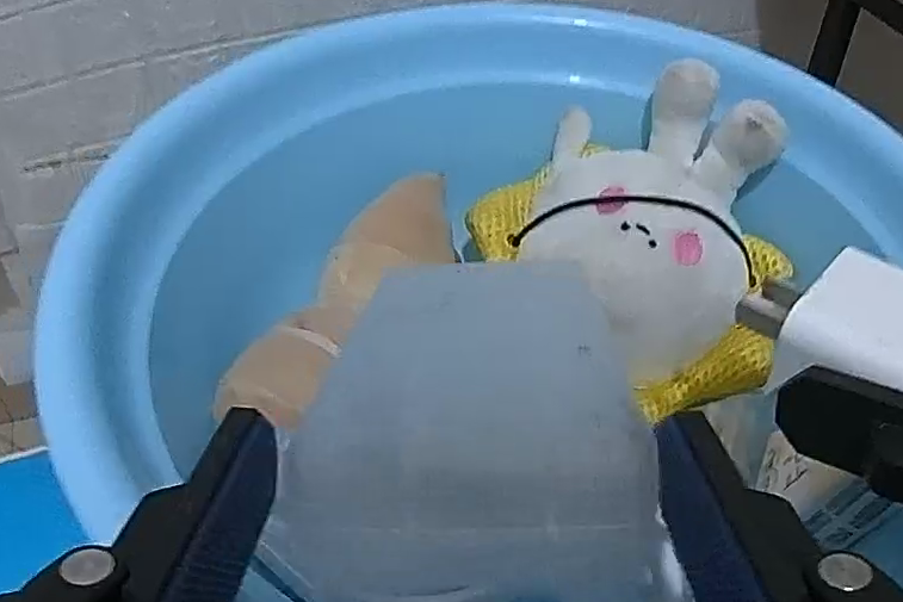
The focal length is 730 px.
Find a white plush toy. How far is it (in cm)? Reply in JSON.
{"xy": [645, 222], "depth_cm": 22.4}
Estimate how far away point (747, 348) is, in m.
0.229
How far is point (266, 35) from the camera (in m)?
0.656
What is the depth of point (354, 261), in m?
0.233
